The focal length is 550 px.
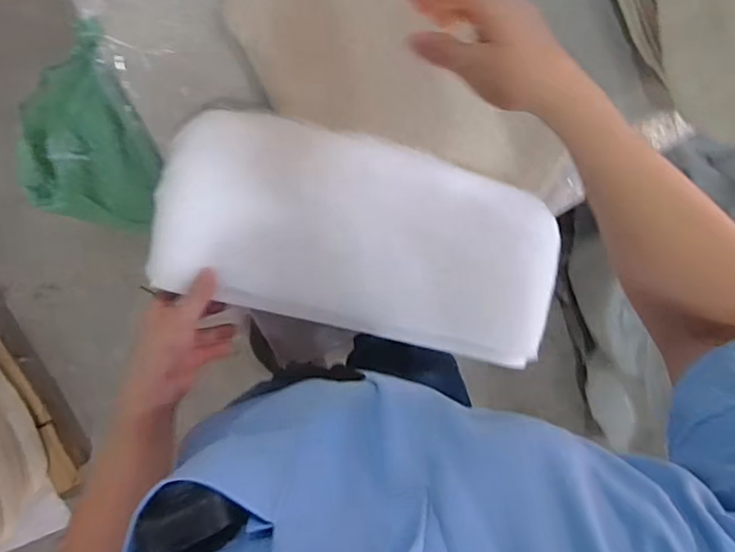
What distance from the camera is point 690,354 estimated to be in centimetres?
39.9

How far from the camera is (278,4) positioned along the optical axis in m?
0.664

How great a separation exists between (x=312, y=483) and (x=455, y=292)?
0.420m

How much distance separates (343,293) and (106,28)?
1.356 feet

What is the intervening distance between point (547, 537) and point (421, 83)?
0.585 metres

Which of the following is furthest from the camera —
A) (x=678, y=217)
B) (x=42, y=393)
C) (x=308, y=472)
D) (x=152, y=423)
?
(x=42, y=393)

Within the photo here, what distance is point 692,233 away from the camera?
0.390m

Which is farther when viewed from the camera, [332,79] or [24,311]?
[24,311]

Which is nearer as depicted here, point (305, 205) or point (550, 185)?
point (305, 205)

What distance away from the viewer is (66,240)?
4.353 ft

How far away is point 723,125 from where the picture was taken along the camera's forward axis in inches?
26.19

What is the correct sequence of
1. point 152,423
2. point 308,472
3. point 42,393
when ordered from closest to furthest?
point 308,472 < point 152,423 < point 42,393

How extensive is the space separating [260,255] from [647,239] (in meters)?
0.393

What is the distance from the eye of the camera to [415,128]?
724 millimetres

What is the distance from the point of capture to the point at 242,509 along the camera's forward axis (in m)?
0.273

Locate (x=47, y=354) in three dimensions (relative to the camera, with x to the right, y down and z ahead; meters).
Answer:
(-0.758, 0.185, 1.313)

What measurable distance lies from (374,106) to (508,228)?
9.09 inches

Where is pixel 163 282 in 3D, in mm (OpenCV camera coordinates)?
(-220, 7, 597)

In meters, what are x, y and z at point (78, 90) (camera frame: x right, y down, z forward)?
(-0.375, -0.241, 0.719)

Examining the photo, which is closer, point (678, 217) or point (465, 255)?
point (678, 217)

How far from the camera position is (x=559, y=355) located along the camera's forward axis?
150.0 cm

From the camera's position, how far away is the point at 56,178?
2.473 feet

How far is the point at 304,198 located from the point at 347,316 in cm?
14.7
